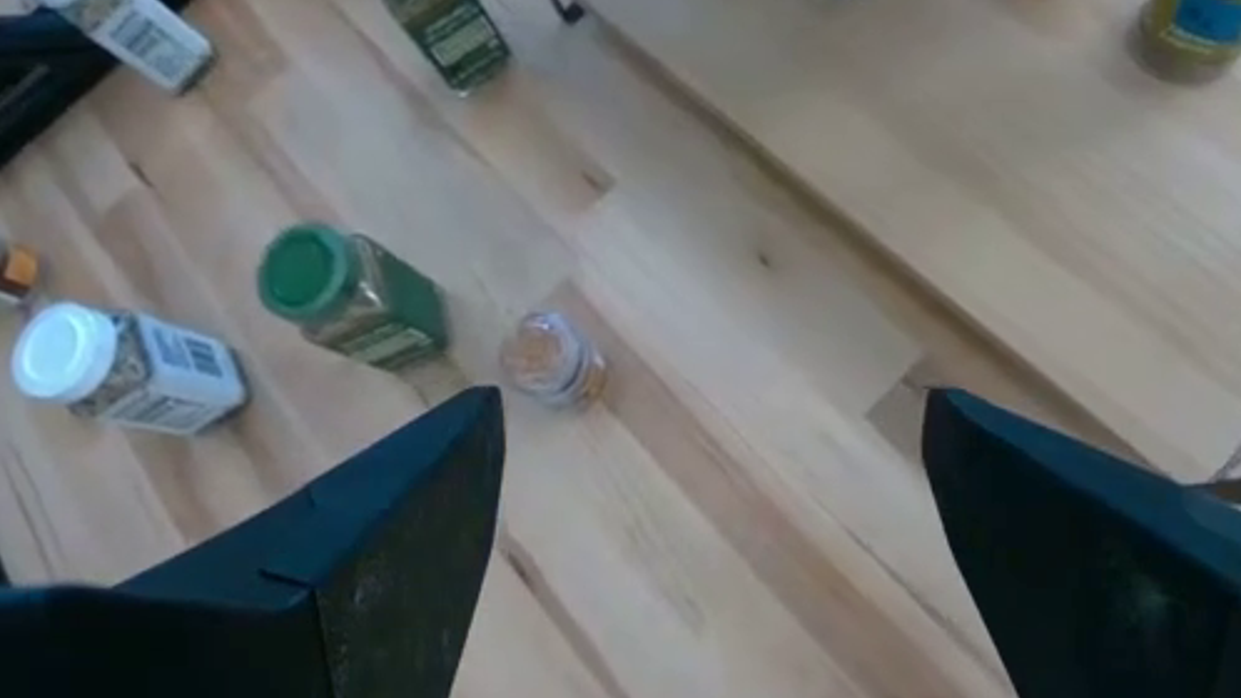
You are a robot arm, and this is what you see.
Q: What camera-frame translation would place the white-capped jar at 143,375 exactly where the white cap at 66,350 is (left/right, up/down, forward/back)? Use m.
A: Left 0.022 metres, up 0.014 metres, back 0.022 metres.
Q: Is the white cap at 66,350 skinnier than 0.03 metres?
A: No.
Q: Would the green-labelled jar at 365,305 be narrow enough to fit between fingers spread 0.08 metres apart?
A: Yes.
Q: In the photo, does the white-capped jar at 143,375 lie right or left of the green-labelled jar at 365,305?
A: Left.
